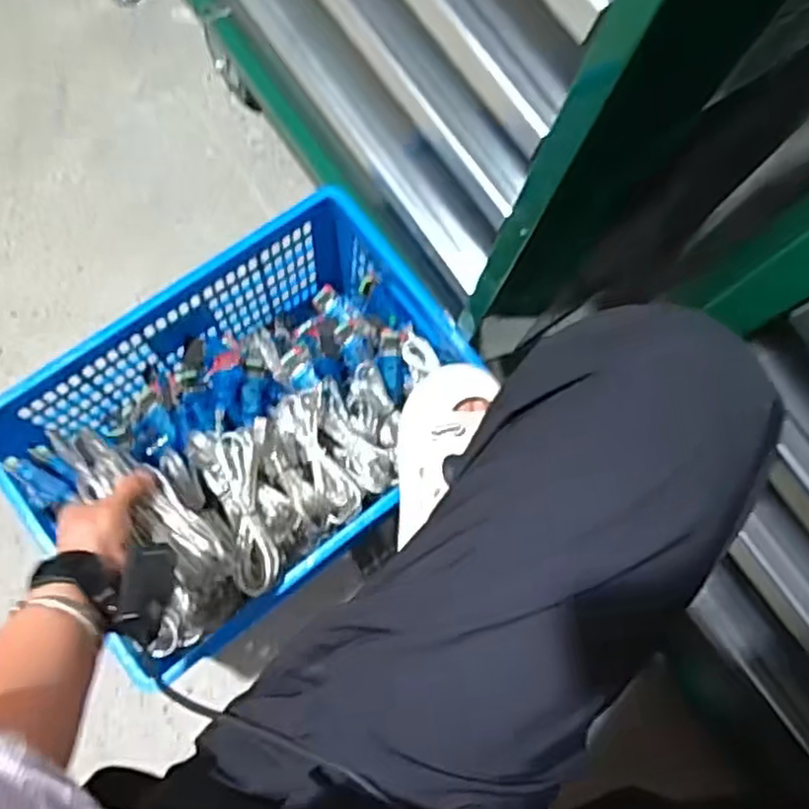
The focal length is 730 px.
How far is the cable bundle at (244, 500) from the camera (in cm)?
72.9
